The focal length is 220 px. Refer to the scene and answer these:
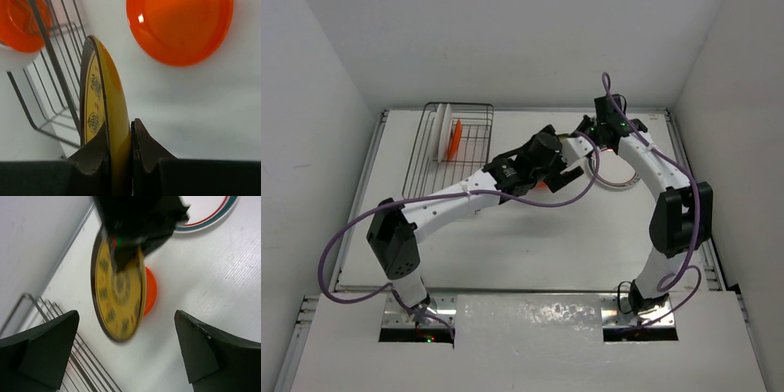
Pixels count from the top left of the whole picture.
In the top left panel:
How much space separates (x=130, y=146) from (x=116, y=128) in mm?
14

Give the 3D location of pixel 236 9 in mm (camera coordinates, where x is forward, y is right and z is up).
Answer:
(237, 117, 97)

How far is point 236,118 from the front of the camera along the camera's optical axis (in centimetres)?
29.8

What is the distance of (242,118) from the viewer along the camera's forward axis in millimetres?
292

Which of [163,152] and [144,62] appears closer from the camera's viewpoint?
[163,152]

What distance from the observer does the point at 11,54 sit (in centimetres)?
41.8

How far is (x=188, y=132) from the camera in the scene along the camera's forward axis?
1.201ft

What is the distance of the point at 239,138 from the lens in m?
0.309

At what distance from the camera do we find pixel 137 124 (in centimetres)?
12.9

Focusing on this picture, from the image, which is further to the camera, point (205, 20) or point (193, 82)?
point (193, 82)

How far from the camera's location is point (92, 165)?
7.3 cm

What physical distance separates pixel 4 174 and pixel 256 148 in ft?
1.086

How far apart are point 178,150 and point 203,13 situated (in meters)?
0.245

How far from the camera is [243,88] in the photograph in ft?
0.894

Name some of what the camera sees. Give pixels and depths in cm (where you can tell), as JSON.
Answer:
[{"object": "glossy round orange plate", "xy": [179, 7], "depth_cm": 26.9}, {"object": "dark wire dish rack", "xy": [50, 65]}]

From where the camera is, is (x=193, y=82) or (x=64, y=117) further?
(x=64, y=117)

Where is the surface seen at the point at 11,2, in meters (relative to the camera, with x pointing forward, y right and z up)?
(0.379, -0.218, 0.174)

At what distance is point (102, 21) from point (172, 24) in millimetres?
149
